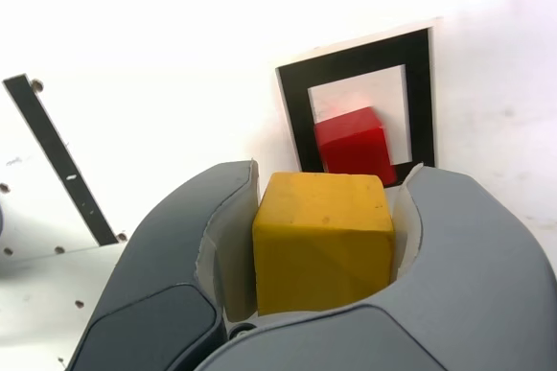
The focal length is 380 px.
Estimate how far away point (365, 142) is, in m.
0.230
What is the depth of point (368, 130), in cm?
22.7
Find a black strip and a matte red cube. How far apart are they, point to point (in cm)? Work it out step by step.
Black strip: pixel (28, 104), depth ≈ 27.1 cm
Matte red cube: pixel (352, 144), depth ≈ 23.2 cm
Offset in the image plane ≈ 22.9 cm
Depth offset = 27.1 − 23.2 = 3.9 cm
Total distance = √(offset in the image plane² + depth offset²) = √(22.9² + 3.9²) = 23.2 cm
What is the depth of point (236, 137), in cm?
27.3
